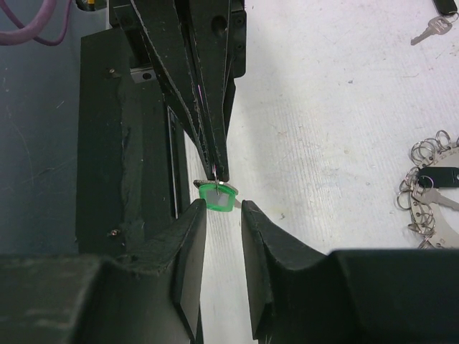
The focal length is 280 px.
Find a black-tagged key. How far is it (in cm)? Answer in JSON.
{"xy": [443, 177], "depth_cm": 29.3}
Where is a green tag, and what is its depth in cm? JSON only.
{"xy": [222, 201], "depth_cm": 16.0}
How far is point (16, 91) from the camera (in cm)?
45.7
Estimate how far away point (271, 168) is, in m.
0.340
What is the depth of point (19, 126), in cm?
43.5
